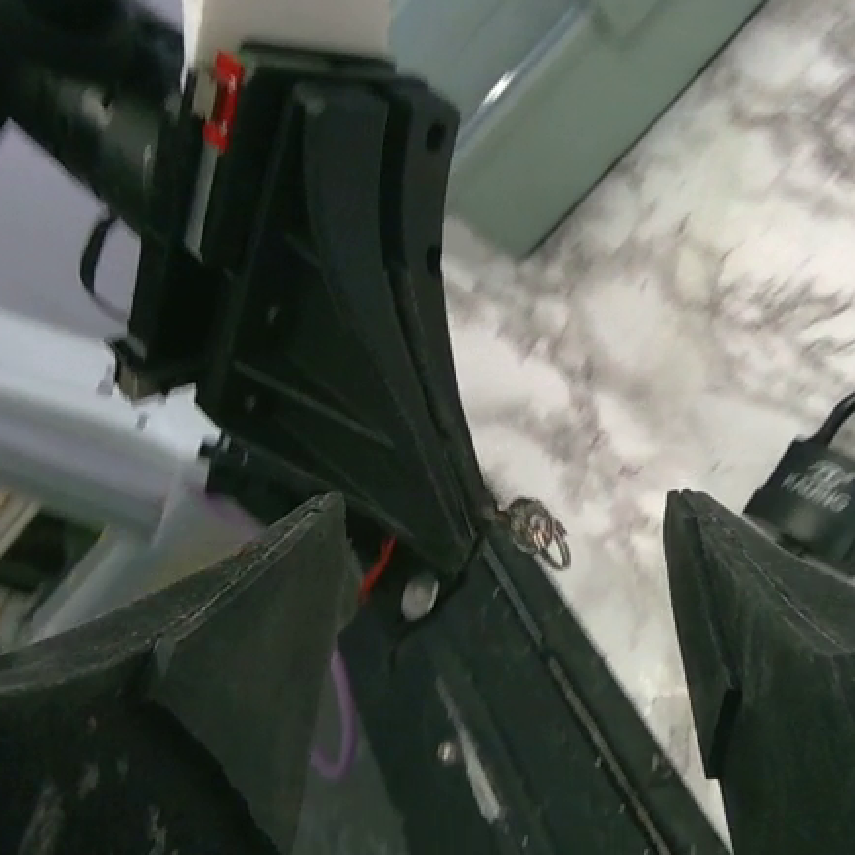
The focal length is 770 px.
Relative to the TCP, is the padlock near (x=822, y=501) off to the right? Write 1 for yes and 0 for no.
1

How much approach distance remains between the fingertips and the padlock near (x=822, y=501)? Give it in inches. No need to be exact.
4

